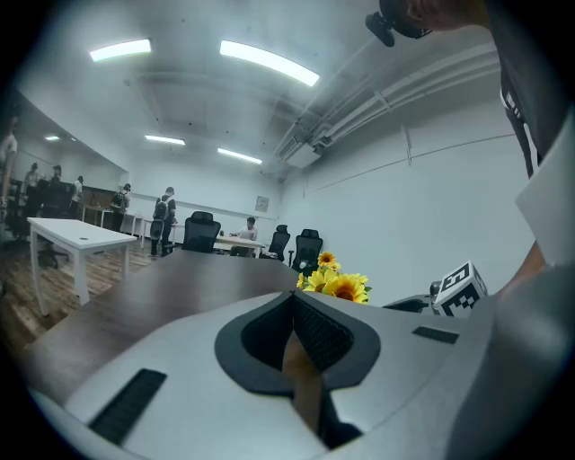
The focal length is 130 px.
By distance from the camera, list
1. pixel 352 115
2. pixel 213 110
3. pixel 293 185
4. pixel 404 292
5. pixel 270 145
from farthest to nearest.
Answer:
pixel 293 185, pixel 270 145, pixel 213 110, pixel 352 115, pixel 404 292

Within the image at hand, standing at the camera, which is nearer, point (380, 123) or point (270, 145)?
point (380, 123)

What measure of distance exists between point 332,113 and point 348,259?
8.427ft

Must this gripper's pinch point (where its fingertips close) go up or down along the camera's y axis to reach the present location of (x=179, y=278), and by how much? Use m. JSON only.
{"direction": "down", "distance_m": 0.165}

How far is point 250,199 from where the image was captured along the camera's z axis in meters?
4.734

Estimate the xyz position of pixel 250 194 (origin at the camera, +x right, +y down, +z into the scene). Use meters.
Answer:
(-1.358, -1.197, 4.725)

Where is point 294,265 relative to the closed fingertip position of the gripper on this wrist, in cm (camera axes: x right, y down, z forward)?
(10.9, 63.6, 228.4)

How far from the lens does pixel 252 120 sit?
2.557 meters

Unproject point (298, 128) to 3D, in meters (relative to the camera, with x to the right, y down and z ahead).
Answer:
(0.244, -2.201, 2.622)

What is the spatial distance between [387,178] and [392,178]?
0.074 metres

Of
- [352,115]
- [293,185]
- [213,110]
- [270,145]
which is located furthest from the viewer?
[293,185]

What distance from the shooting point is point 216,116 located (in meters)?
2.386

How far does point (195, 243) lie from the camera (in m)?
1.669

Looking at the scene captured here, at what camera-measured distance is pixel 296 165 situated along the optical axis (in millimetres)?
3556

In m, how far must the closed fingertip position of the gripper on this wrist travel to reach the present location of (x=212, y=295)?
0.453

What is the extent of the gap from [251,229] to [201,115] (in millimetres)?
3028

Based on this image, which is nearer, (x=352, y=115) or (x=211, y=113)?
(x=352, y=115)

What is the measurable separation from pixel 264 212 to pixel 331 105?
152.50 inches

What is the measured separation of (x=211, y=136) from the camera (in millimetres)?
3106

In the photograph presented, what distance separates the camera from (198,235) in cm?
169.2

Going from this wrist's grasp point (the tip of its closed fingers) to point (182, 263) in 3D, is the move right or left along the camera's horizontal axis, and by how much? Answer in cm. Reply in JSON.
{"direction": "left", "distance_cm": 60.9}

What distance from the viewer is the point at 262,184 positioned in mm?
4912

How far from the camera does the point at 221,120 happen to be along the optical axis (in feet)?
8.370

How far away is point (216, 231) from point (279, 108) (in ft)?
8.497

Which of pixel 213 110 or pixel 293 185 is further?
pixel 293 185

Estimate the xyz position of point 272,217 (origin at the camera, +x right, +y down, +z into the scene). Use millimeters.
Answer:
(-577, -370, 5132)

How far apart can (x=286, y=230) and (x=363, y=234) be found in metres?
1.575
